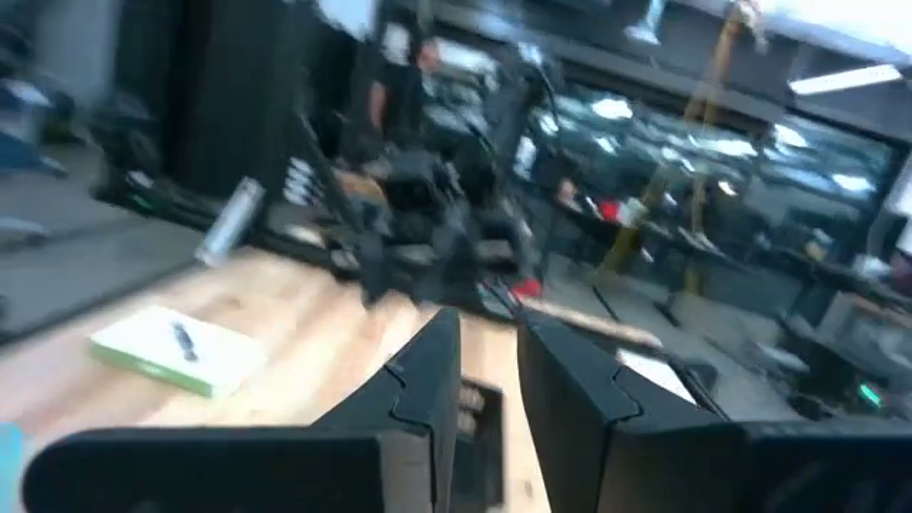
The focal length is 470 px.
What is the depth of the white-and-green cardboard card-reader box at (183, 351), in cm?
41.6
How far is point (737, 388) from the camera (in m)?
3.06
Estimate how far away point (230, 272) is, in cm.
64.1
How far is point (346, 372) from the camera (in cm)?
48.9
